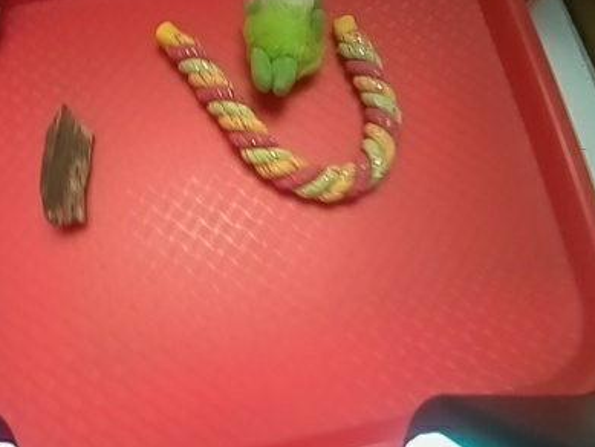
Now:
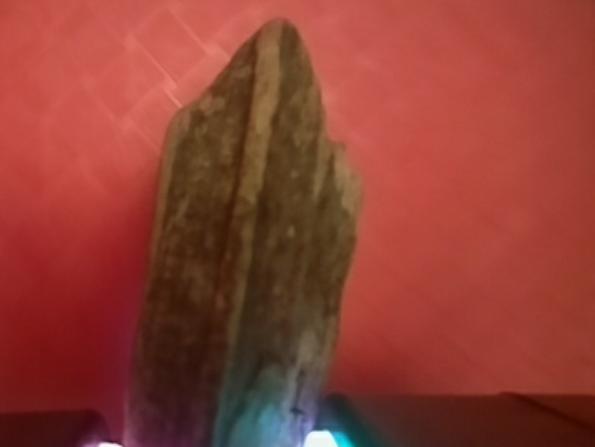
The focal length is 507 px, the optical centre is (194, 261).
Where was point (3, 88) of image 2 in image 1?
[22, 201]
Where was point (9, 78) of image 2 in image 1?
[23, 198]
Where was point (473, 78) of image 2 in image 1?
[160, 156]
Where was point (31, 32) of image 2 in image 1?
[26, 184]
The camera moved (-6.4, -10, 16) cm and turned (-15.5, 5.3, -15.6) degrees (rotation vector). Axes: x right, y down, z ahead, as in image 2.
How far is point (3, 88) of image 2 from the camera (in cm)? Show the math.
Match in image 1: (22, 201)
Lens distortion: small
Corrected for the turn = (22, 201) rotated by (15.5, -5.3, 15.6) degrees = (-4, -9)
Parallax in y = -9 - 88 = -97 px
Pixels from centre = -9 - 261 = -270 px
Depth = (focal length * move down - pixels from centre * move ahead) / parallax = (507 * (-10) - (-270) * 16) / (-97) = (-5070 - (-4320)) / (-97) = -750 / (-97) = 7.7 cm
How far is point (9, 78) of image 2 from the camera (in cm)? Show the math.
Match in image 1: (23, 198)
Lens distortion: small
Corrected for the turn = (23, 198) rotated by (15.5, -5.3, 15.6) degrees = (-2, -12)
Parallax in y = -12 - 78 = -90 px
Pixels from centre = -12 - 261 = -273 px
Depth = (focal length * move down - pixels from centre * move ahead) / parallax = (507 * (-10) - (-273) * 16) / (-90) = (-5070 - (-4368)) / (-90) = -702 / (-90) = 7.8 cm
